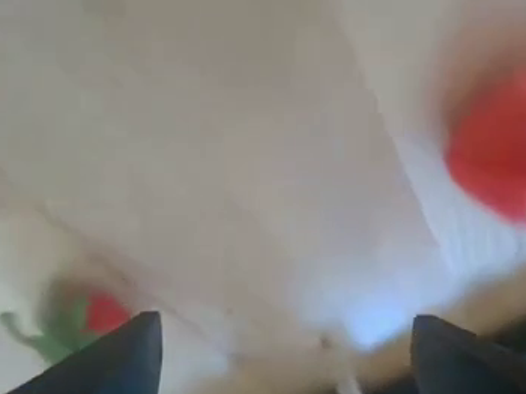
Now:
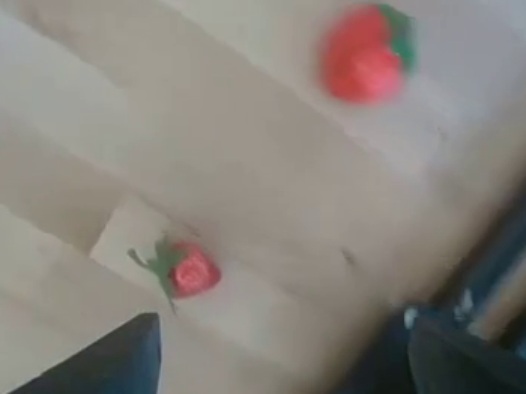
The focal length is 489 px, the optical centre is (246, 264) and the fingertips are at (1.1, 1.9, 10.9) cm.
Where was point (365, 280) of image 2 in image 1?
[328, 364]
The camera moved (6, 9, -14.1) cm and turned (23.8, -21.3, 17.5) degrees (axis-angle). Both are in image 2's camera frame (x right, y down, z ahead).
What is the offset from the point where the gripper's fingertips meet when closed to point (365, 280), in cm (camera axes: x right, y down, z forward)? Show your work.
In image 1: (328, 364)
Lens distortion: small
With the camera's turn undone = (328, 364) rotated by (-23.8, 21.3, -17.5) degrees = (659, 574)
Shift in x = 659 - 365 = 294 px
Pixels from centre = 659 - 246 = 413 px
Depth = (focal length * move right - pixels from centre * move ahead) / shift = (489 * 6 - 413 * (-14.1)) / 294 = (2934 - (-5823.3)) / 294 = 8757.3 / 294 = 29.8 cm
Right of the camera = (x - centre x) * depth / focal length = (365 - 246) * 29.8 / 489 = 7.3 cm
Down from the camera = (y - centre y) * depth / focal length = (280 - 264) * 29.8 / 489 = 1.0 cm
Offset = (right, down, depth) - fingertips = (7.3, 1.0, 29.8) - (1.1, 1.9, 10.9) = (6.2, -0.9, 18.9) cm
Between the fingers? no
